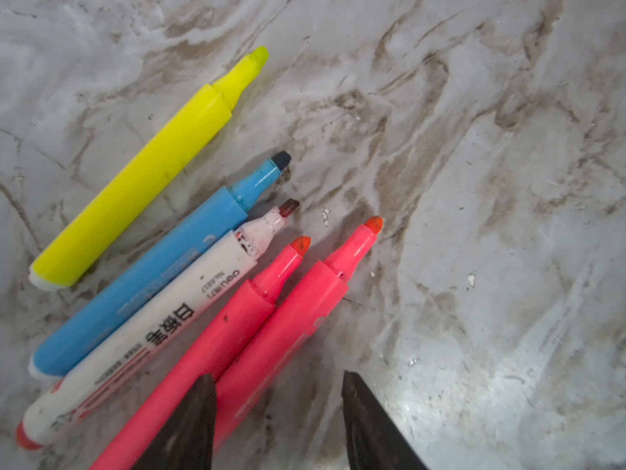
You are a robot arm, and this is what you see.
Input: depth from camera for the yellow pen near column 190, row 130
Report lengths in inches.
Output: It's about 4.2 inches away.
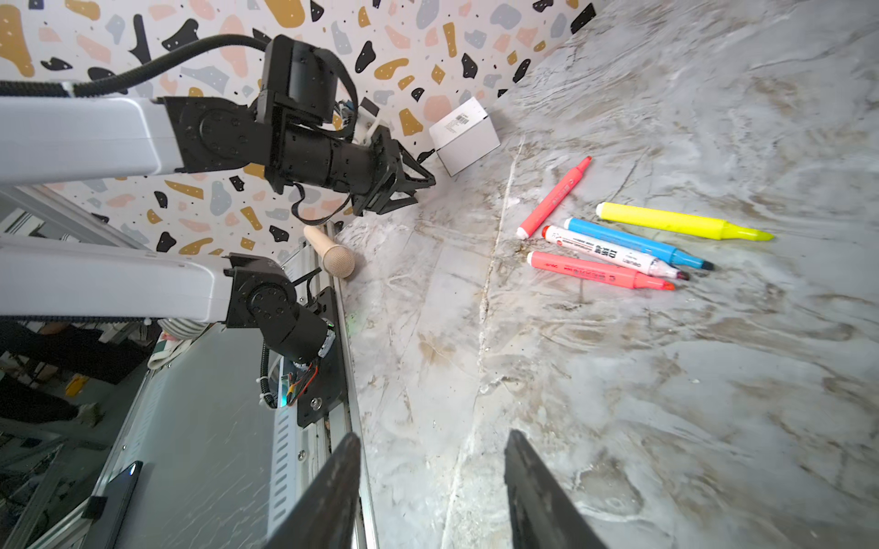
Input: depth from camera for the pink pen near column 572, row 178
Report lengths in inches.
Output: It's about 13.8 inches away.
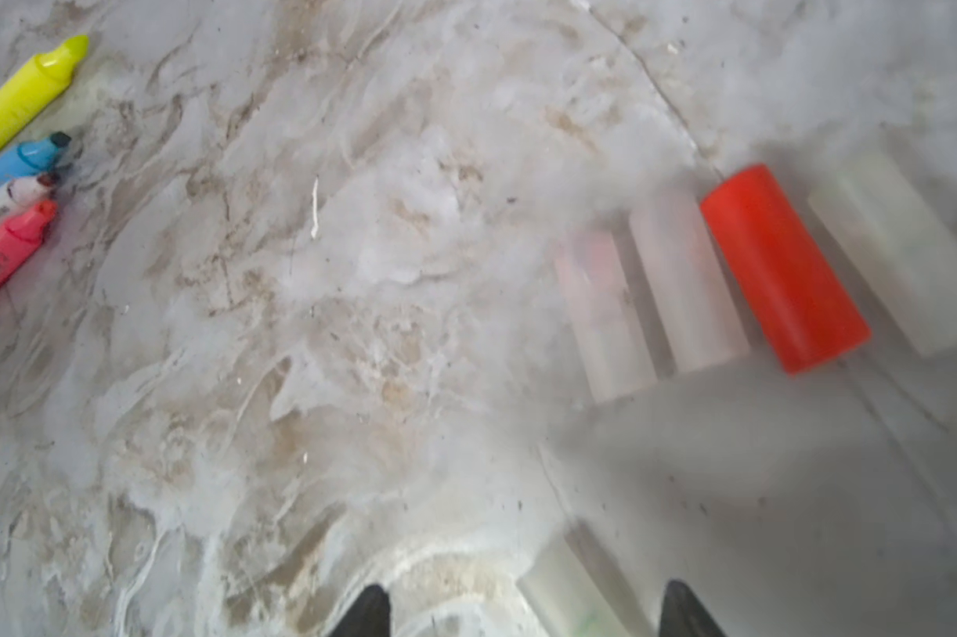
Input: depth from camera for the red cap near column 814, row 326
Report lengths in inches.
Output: It's about 3.9 inches away.
